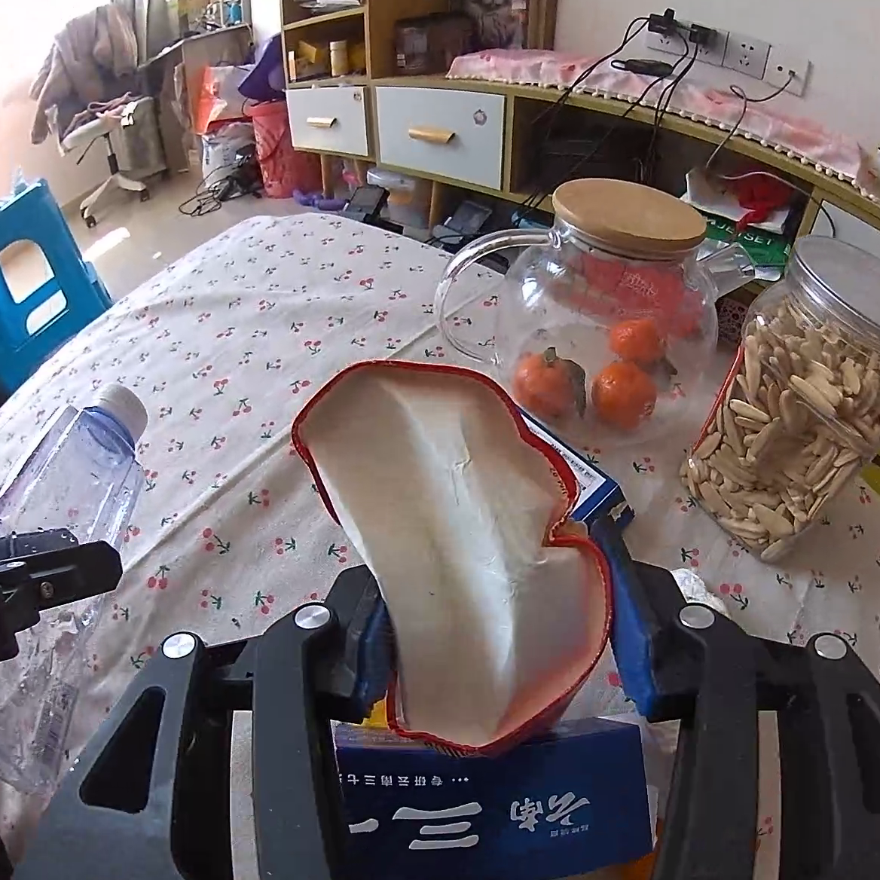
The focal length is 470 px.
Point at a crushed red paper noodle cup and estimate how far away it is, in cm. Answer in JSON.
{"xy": [463, 549], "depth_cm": 9.6}
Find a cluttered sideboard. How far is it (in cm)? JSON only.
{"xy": [433, 120], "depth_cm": 81.1}
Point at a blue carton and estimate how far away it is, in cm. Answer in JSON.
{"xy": [493, 813], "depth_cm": 10.4}
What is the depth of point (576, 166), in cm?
74.9
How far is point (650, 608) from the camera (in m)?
0.080
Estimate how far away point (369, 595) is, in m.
0.088
